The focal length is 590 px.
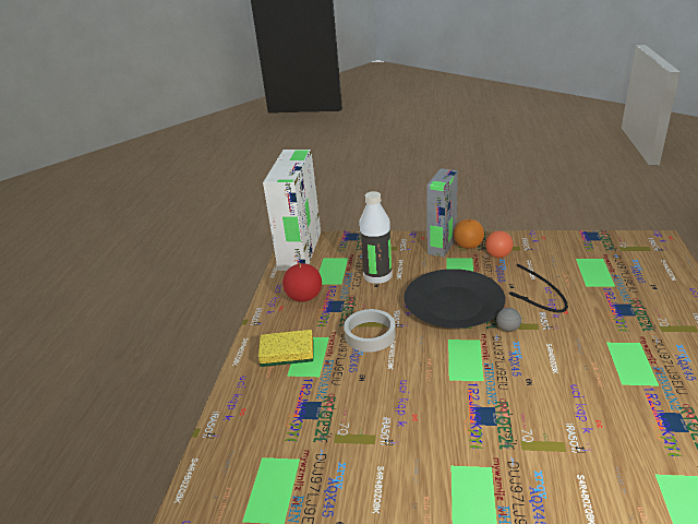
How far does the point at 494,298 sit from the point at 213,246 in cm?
188.4

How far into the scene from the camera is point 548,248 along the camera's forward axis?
4.132 ft

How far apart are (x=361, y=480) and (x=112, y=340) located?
1.668 metres

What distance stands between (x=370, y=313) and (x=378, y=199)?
0.717 feet

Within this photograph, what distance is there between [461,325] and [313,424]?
319mm

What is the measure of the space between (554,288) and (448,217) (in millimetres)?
261

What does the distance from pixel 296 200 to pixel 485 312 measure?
42.7cm

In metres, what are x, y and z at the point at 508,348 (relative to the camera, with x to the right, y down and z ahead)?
(0.275, 0.149, 1.000)

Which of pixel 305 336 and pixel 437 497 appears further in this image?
pixel 305 336

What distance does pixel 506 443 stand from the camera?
833 mm

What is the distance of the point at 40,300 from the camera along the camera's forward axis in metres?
2.473

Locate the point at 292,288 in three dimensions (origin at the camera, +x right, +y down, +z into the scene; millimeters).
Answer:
(-107, 51, 1125)

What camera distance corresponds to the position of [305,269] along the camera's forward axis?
113.5cm

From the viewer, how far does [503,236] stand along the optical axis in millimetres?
1212

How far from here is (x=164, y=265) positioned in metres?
2.633

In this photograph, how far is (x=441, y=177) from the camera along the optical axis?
121.1 centimetres

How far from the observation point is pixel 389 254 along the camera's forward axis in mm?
1180

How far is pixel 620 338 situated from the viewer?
0.998 metres

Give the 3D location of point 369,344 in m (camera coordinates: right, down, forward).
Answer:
(0.035, 0.142, 1.014)

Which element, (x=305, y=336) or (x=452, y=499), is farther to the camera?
(x=305, y=336)
